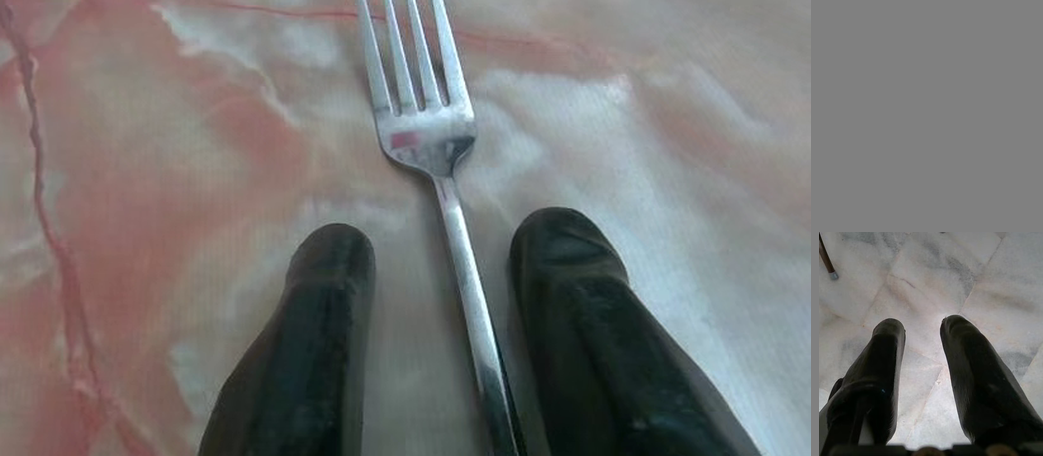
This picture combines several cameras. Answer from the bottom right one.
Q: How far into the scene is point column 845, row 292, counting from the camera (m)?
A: 0.613 m
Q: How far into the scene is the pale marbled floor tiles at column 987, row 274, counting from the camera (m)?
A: 0.687 m
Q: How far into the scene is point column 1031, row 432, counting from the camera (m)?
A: 0.068 m
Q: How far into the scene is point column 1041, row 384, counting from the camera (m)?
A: 0.729 m
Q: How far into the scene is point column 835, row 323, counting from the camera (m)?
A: 0.609 m
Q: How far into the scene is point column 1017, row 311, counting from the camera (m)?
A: 0.706 m
